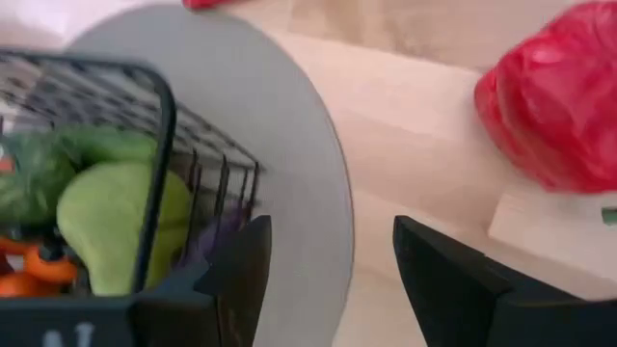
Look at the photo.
How far do the fingertips need to slide left or right to match up with the red pepper near (559, 107)? (in m)
0.090m to the right

Tell me how far into the scene the red pepper near (559, 107) sits, measured from the camera. (in m)
roughly 0.119m

